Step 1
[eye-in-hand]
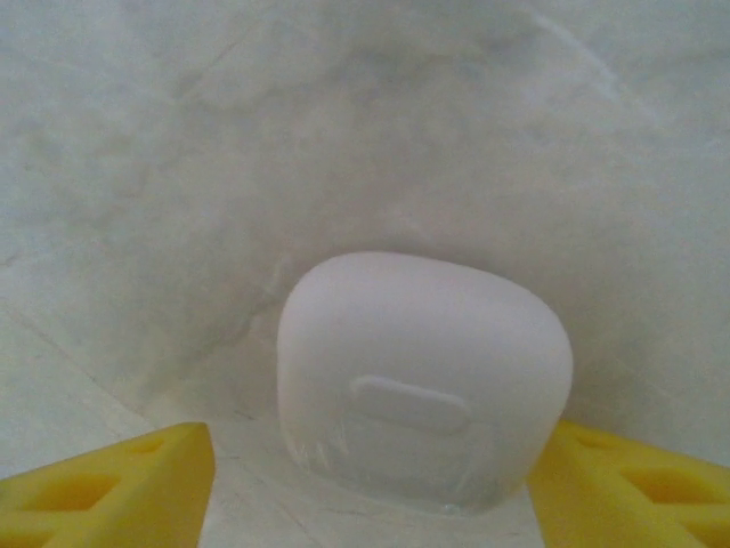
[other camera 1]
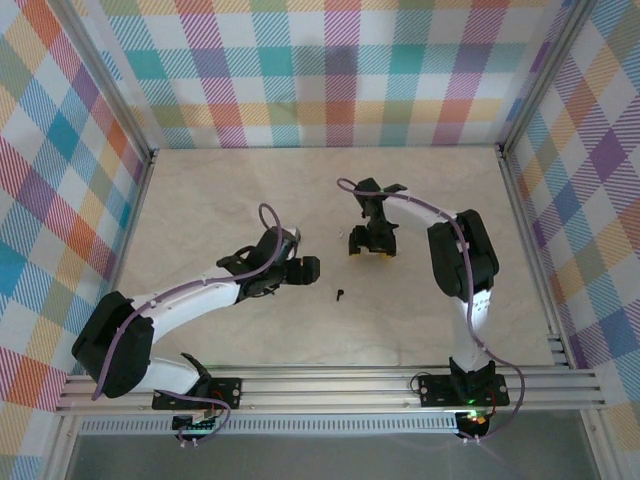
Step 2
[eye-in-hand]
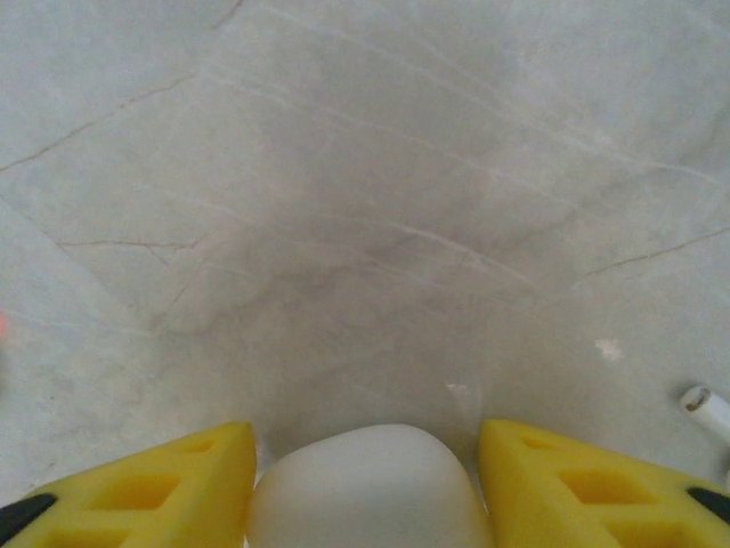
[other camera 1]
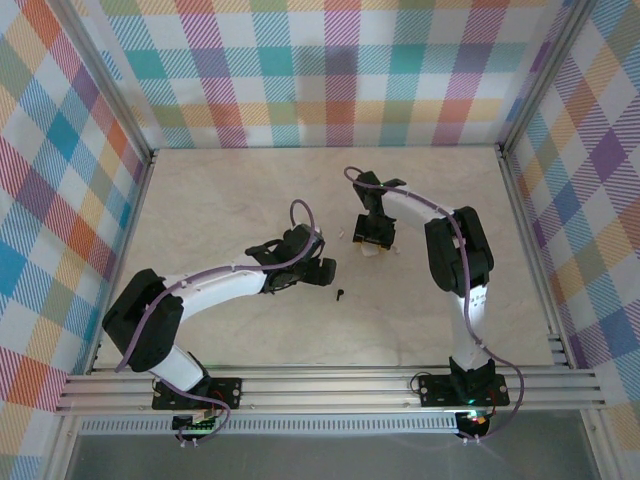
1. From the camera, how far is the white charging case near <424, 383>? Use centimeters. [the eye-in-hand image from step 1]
7.0 cm
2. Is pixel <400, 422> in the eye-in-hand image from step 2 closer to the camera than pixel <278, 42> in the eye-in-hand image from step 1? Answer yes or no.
no
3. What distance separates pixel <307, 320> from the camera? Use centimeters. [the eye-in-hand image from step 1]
7.2 cm
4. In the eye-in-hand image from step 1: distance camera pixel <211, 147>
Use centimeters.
7.3 cm
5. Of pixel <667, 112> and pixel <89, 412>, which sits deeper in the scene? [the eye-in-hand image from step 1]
pixel <89, 412>
